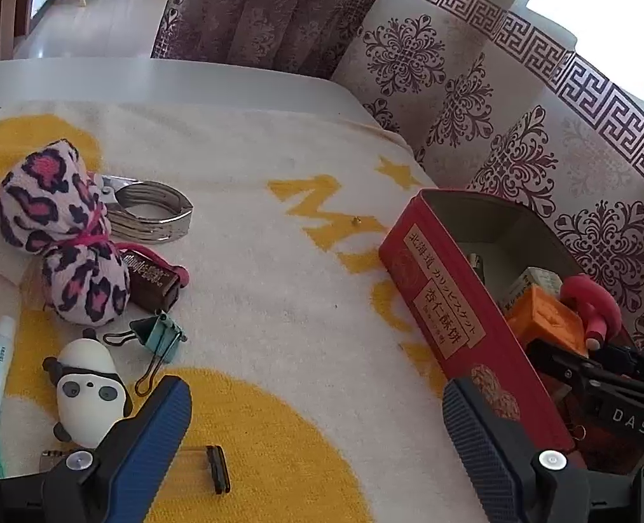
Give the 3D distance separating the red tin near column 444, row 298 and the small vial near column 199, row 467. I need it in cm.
17.5 centimeters
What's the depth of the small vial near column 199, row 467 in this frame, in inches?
5.8 inches
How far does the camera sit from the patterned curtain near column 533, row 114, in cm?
32.5 centimeters
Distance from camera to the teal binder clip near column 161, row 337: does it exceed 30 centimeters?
No
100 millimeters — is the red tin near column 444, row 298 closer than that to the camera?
No
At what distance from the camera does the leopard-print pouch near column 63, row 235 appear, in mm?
145 millimeters
